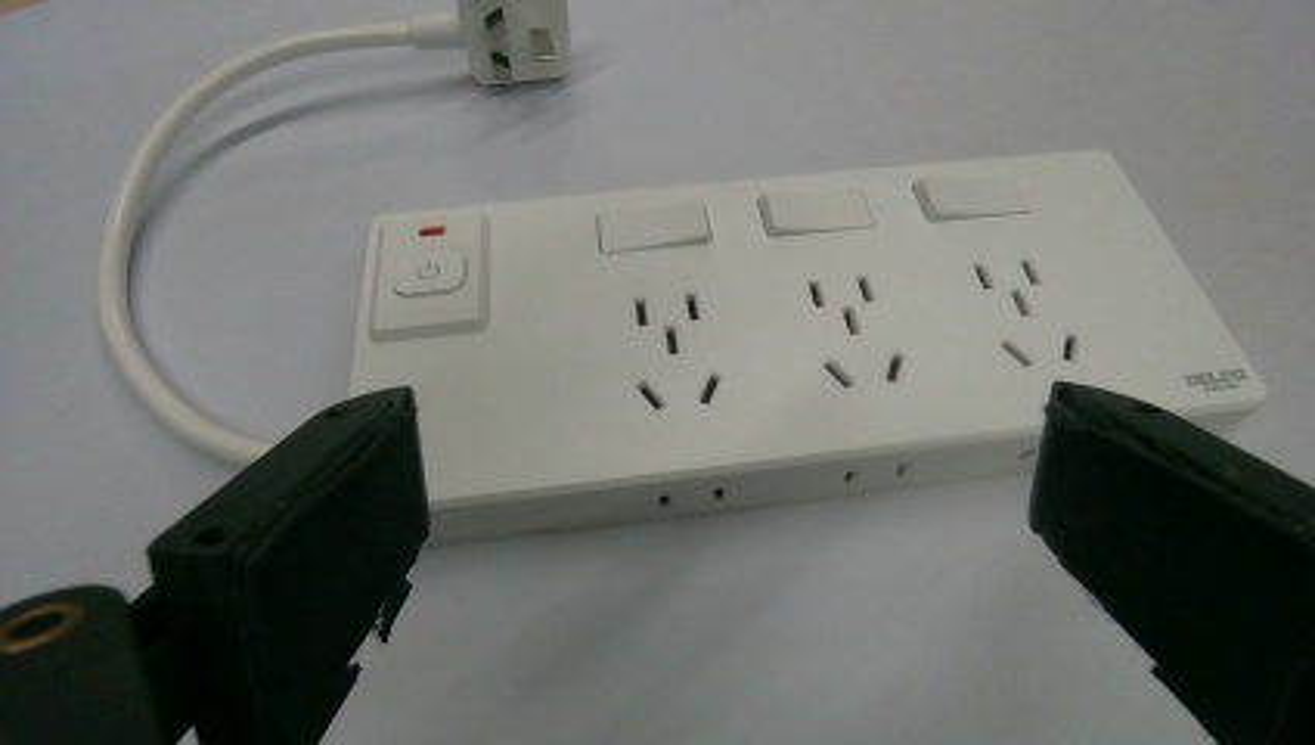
What's the span of the white power strip at (807,333) along its longest direction?
[A] 9.9 cm [B] 21.3 cm

[B]

Which is further into the scene, the loose plug at (503,38) or the white power strip at (807,333)?
[A] the white power strip [B] the loose plug

[B]

